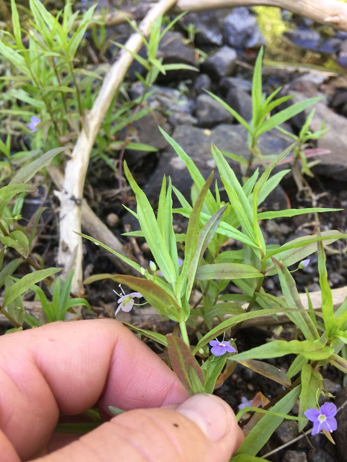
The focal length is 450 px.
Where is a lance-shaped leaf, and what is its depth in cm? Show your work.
Location: (192, 237)
Edges: (187, 317), (212, 172)
Apparent size = √((212 - 187)² + (317 - 172)²) = 147 px
Actual size ≈ 5.4 cm
Distance = focal length · actual size / apparent size = 450 · 5.4 / 147 = 16.5 cm
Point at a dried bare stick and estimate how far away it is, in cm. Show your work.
Location: (97, 227)
Edges: (49, 167), (134, 274)
Apparent size = √((134 - 49)² + (274 - 167)²) = 137 px
Actual size ≈ 8.9 cm
Distance = focal length · actual size / apparent size = 450 · 8.9 / 137 = 29.2 cm
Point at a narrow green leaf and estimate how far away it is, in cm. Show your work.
Location: (151, 231)
Edges: (125, 162), (172, 282)
Apparent size = √((172 - 125)² + (282 - 162)²) = 129 px
Actual size ≈ 5.0 cm
Distance = focal length · actual size / apparent size = 450 · 5.0 / 129 = 17.4 cm
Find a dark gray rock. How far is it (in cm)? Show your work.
Location: (203, 155)
Edges: (144, 189), (274, 132)
Apparent size = √((274 - 144)² + (189 - 132)²) = 142 px
Actual size ≈ 11.7 cm
Distance = focal length · actual size / apparent size = 450 · 11.7 / 142 = 37.1 cm
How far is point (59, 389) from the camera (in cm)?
17.6
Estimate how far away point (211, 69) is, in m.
0.480
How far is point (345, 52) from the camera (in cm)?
51.7
